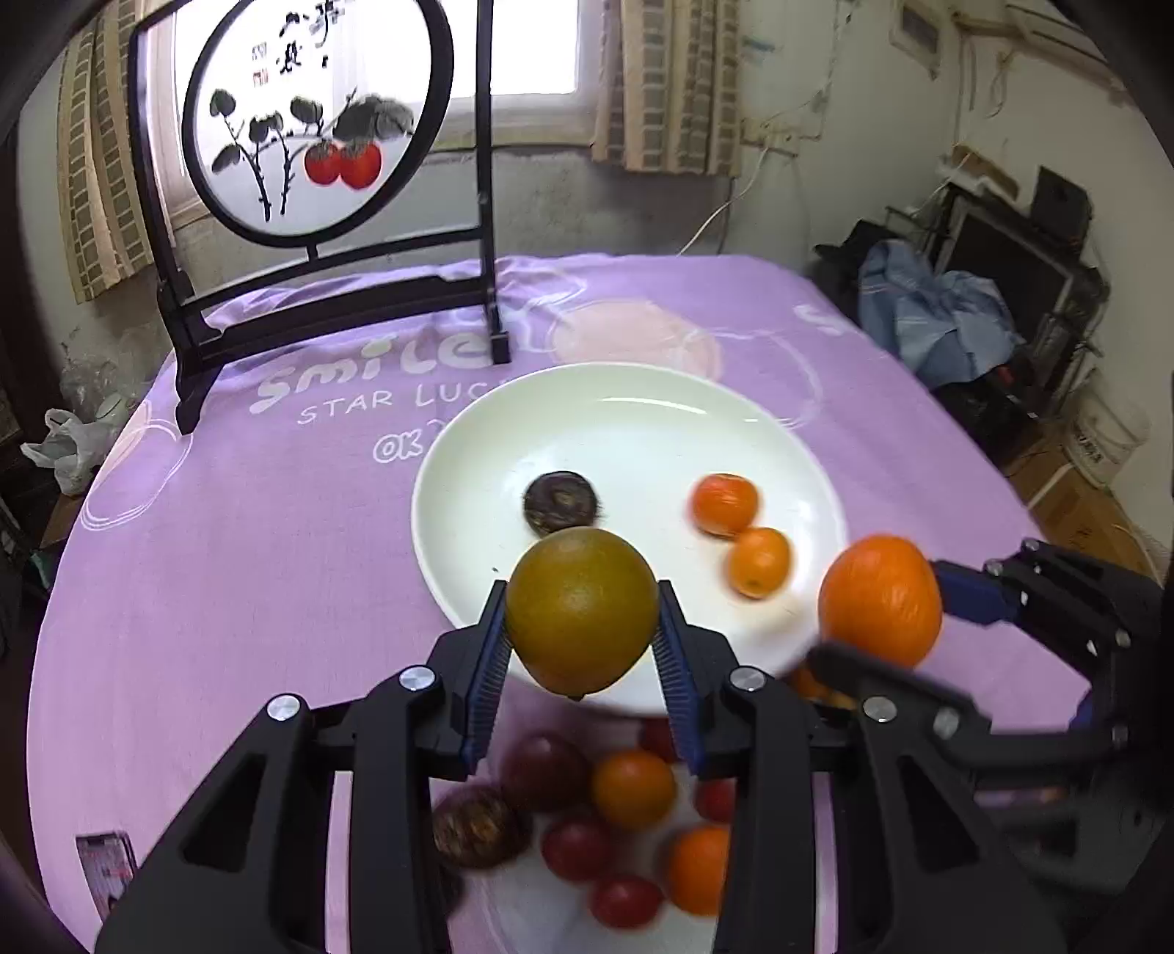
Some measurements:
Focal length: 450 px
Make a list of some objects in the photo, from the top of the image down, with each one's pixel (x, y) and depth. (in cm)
1. red cherry tomato: [323, 162], 26.5 cm
2. red cherry tomato: [360, 170], 27.4 cm
3. white plate: [642, 436], 32.2 cm
4. dark brown mushroom: [554, 501], 25.2 cm
5. red cherry tomato: [654, 737], 17.4 cm
6. red cherry tomato: [714, 800], 15.5 cm
7. dark brown mushroom: [475, 828], 14.2 cm
8. red cherry tomato: [575, 849], 13.6 cm

